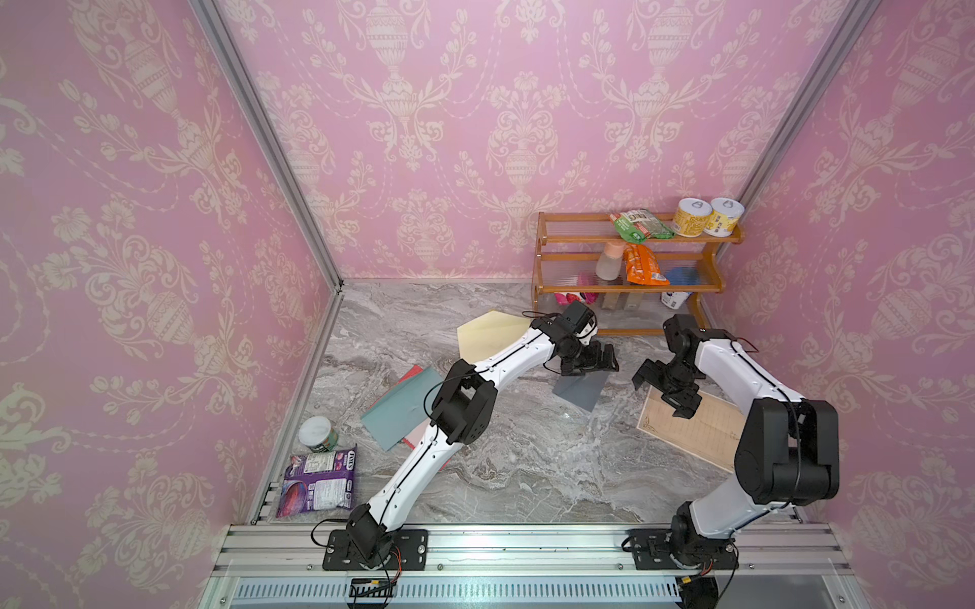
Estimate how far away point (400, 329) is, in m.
1.11
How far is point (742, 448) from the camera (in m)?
0.50
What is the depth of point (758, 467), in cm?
46.6
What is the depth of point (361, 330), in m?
1.11
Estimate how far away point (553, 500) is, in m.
0.82
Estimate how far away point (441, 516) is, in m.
0.80
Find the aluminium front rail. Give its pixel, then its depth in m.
(820, 575), 0.727 m
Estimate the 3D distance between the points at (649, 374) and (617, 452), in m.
0.21
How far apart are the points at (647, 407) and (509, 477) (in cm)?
39.1
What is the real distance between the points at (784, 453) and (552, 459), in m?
0.50
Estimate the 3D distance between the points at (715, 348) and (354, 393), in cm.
82.4
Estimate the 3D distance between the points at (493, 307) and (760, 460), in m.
0.80
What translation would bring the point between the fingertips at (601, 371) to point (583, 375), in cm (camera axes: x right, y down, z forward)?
-4.0, 1.4, 2.2
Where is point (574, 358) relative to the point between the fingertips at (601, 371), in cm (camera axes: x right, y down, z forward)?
-8.9, -4.4, -9.6
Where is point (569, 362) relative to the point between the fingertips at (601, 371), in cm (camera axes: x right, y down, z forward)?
-10.0, -3.5, -9.0
